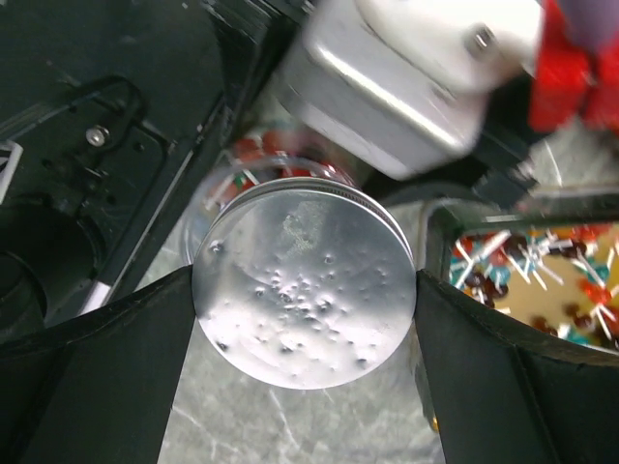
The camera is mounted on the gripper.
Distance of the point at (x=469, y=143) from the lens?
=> 3.0 in
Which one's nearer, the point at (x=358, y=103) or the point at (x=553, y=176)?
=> the point at (x=358, y=103)
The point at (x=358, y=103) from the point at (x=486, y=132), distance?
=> 1.3 in
